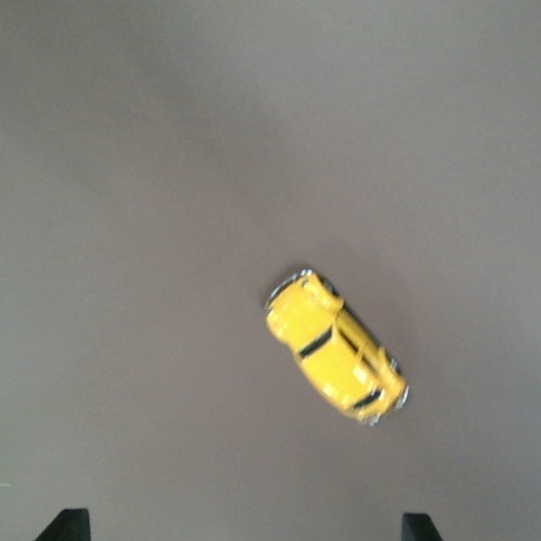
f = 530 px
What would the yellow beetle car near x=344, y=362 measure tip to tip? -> 11.0 centimetres.
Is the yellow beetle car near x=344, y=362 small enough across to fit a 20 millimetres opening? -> No.
